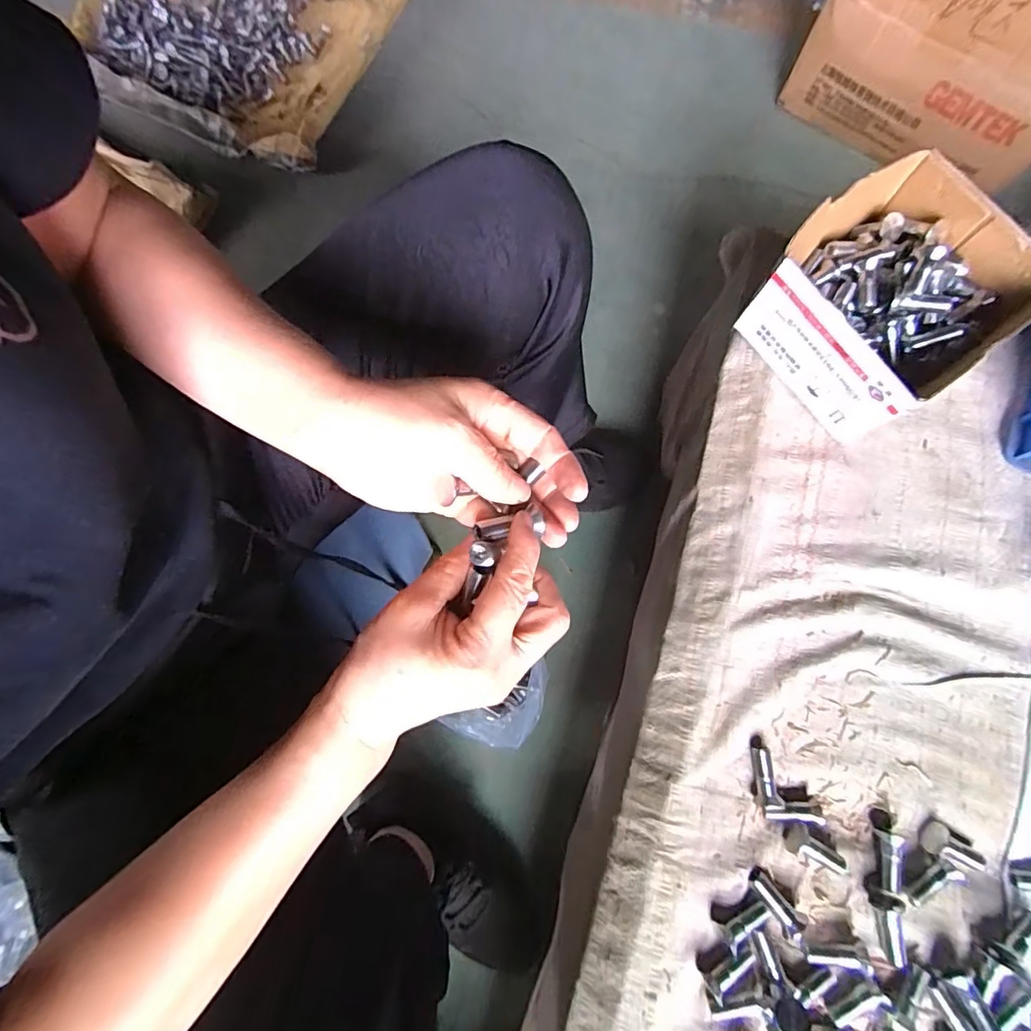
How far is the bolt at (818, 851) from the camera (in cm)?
35.1
